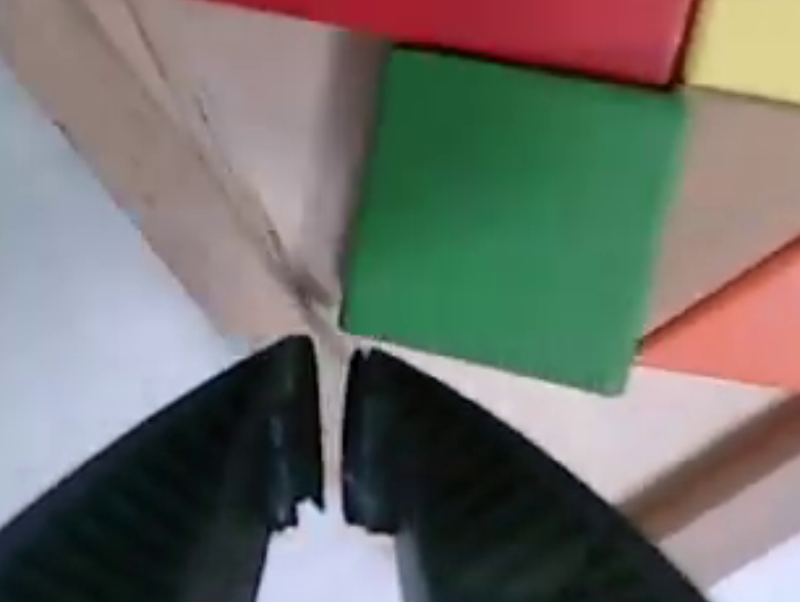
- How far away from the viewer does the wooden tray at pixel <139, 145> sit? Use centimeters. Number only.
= 15.0
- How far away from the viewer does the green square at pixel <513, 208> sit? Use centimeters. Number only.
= 14.5
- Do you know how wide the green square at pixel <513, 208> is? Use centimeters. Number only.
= 3.7
